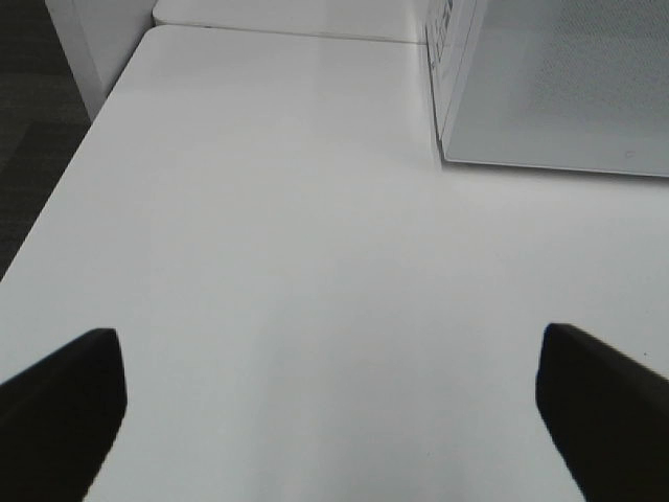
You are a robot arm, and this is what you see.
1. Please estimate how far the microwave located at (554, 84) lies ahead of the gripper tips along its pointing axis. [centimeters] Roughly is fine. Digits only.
35
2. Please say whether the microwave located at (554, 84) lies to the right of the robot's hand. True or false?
true
